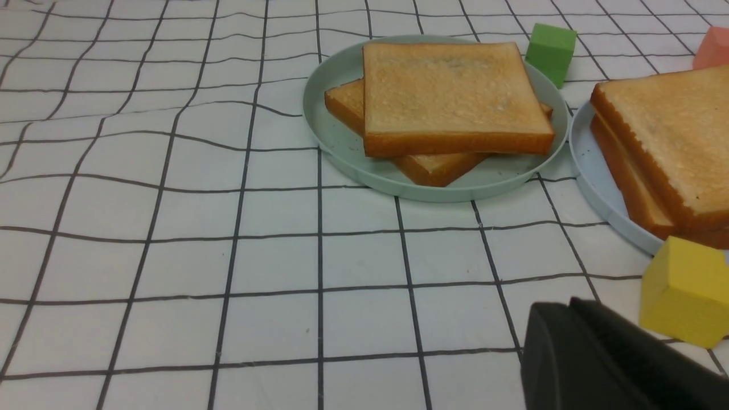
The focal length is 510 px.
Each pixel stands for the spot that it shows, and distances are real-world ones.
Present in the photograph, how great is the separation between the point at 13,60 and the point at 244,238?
0.27m

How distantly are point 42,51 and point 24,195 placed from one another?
0.574ft

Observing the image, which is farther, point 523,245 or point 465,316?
point 523,245

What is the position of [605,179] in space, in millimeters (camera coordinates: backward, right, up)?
(-334, 154, 21)

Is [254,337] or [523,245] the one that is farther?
[523,245]

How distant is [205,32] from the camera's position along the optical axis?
0.45 m

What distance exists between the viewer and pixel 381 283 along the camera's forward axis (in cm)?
27.4

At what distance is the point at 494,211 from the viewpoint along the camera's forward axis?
1.030 feet

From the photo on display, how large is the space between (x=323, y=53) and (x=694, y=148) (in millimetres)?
279

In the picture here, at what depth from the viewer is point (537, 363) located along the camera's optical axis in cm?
10.7

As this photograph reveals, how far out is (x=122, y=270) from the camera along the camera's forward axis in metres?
0.27

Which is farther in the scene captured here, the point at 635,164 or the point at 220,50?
the point at 220,50

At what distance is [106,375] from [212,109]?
0.646ft

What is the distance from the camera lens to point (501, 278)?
0.916ft

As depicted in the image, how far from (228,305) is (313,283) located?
4.4cm

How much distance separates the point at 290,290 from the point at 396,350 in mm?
63

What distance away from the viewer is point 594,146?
0.36 metres

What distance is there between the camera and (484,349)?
0.25 meters

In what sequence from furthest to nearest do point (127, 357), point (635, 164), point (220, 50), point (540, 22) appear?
point (540, 22)
point (220, 50)
point (635, 164)
point (127, 357)

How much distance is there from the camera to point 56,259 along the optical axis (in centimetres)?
27.4

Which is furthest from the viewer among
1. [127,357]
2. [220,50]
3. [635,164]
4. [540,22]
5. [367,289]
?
[540,22]

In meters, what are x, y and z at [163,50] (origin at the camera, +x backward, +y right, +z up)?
(-0.425, -0.167, 0.132)

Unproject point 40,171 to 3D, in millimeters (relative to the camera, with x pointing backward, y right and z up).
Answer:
(-314, -198, 24)
